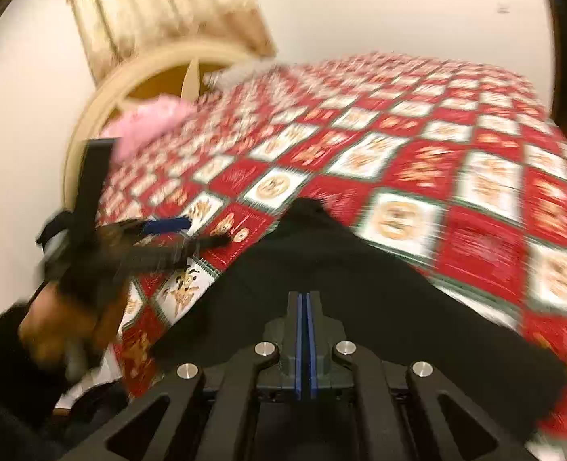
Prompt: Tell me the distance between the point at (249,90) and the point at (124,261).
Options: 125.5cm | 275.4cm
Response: 125.5cm

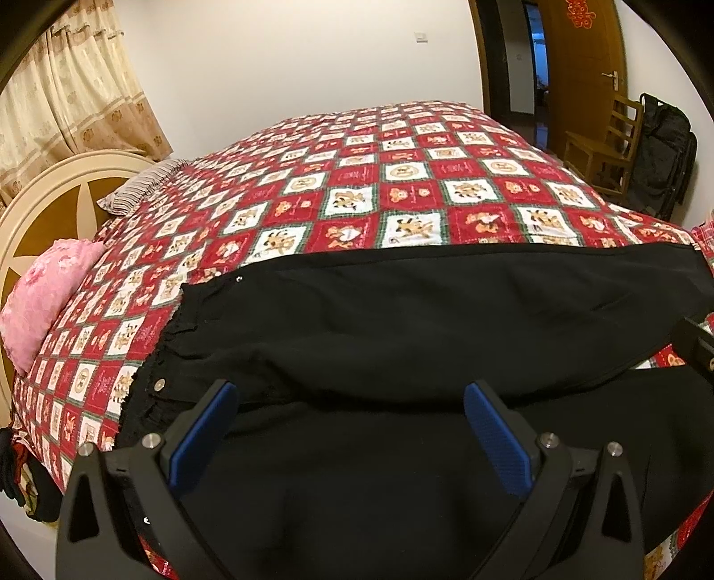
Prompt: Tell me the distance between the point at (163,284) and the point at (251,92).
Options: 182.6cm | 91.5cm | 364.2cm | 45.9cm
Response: 182.6cm

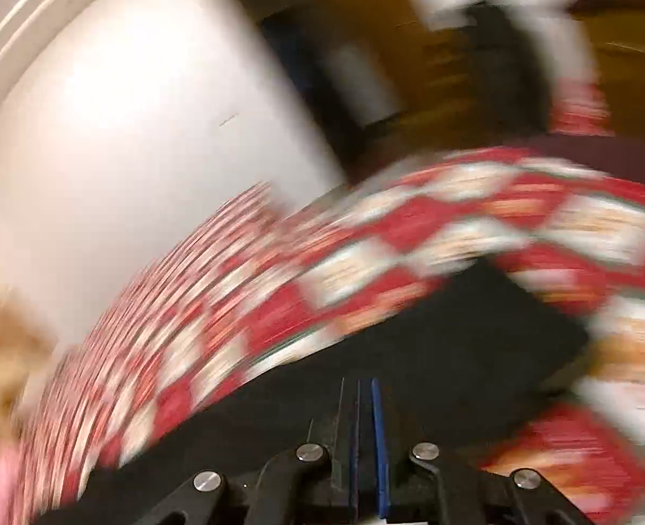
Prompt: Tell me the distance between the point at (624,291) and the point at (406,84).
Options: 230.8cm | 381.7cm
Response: 230.8cm

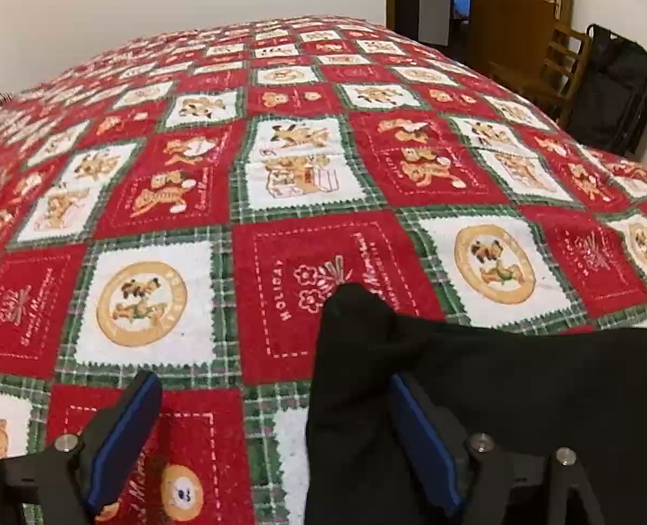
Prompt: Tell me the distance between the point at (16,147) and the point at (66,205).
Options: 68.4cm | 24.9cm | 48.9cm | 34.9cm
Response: 34.9cm

